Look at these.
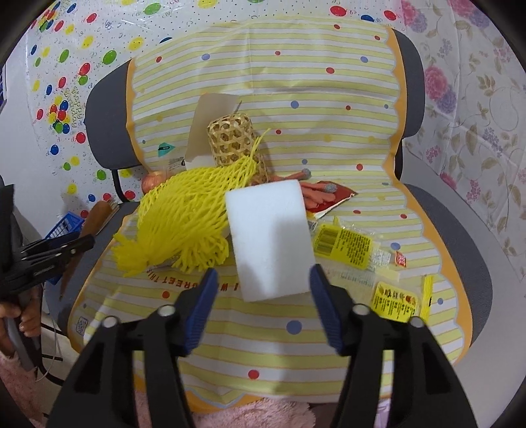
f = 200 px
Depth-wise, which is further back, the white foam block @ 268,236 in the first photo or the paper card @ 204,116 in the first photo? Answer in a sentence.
As for the white foam block @ 268,236 in the first photo and the paper card @ 204,116 in the first photo, the farther away is the paper card.
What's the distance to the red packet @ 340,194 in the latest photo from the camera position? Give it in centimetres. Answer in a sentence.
The estimated depth of the red packet @ 340,194 in the latest photo from the camera is 31.8 cm.
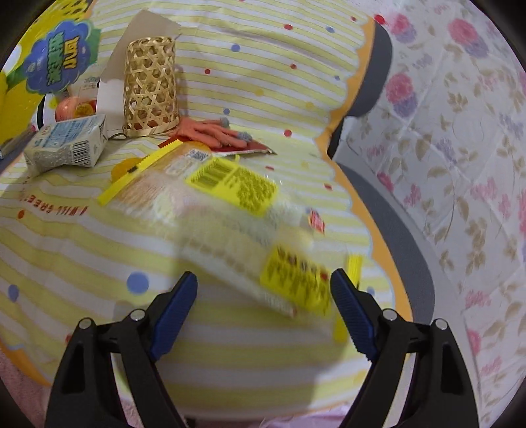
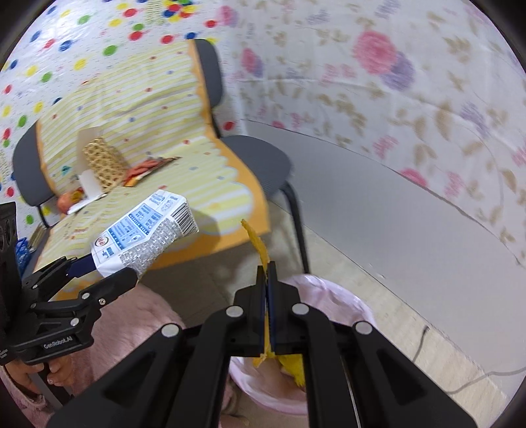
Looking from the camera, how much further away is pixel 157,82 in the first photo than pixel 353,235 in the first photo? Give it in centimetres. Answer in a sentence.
The additional distance from the camera to pixel 157,82 in the first photo, beyond pixel 353,235 in the first photo, is 7.4 cm.
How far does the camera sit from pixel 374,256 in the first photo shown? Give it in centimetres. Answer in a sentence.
The estimated depth of pixel 374,256 in the first photo shown from the camera is 19.8 cm.
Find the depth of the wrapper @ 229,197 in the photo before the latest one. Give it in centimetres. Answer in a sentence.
The range from the camera to the wrapper @ 229,197 in the photo before the latest one is 14.7 cm.
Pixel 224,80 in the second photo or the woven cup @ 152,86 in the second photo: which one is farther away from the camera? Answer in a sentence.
From the camera's viewpoint, the farther of pixel 224,80 in the second photo and the woven cup @ 152,86 in the second photo is pixel 224,80 in the second photo.
